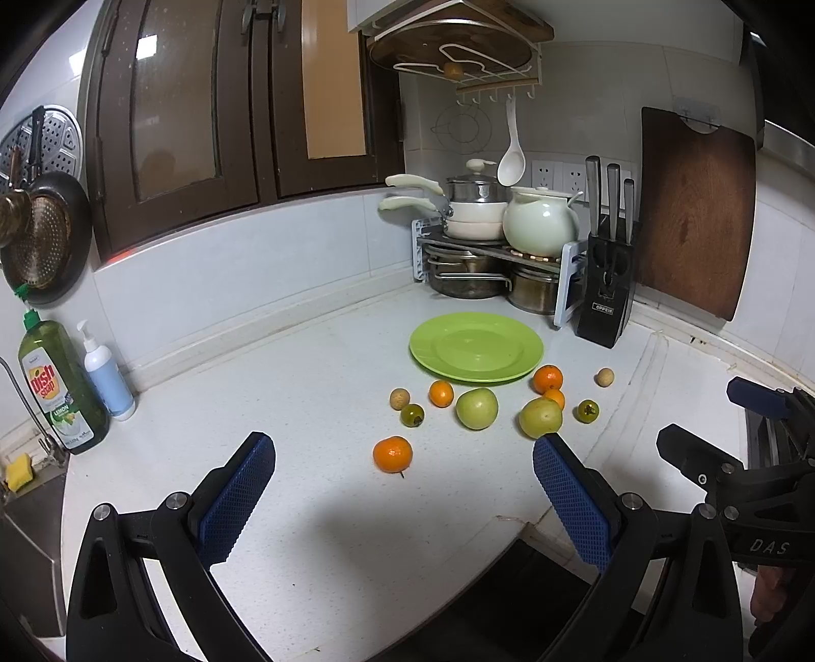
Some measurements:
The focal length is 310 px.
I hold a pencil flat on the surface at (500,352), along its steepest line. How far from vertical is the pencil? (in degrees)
88 deg
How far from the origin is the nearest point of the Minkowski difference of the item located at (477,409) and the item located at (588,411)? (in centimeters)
10.9 cm
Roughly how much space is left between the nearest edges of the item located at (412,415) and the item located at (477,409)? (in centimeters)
3.9 cm
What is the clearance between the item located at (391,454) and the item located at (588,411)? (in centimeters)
21.5 cm
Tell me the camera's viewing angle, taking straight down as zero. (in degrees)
62 deg
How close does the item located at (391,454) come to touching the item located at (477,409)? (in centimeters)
7.2 cm
